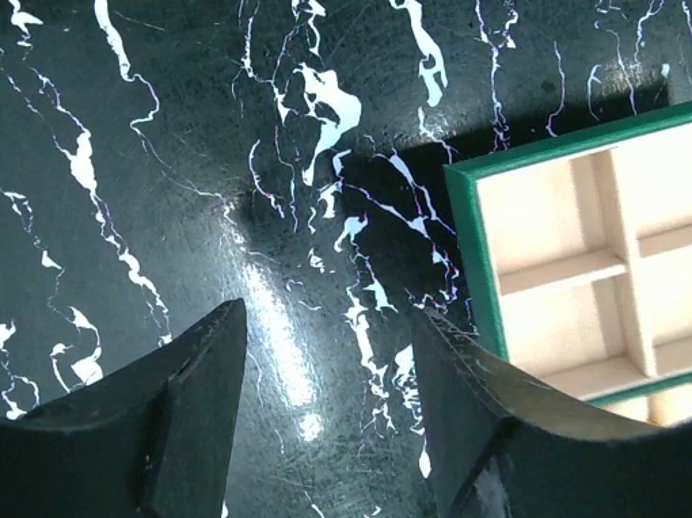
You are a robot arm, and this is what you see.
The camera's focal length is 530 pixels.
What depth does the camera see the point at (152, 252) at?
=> 26.8 cm.
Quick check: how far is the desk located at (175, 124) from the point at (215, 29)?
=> 4.9 cm.
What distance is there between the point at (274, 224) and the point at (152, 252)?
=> 6.4 cm.
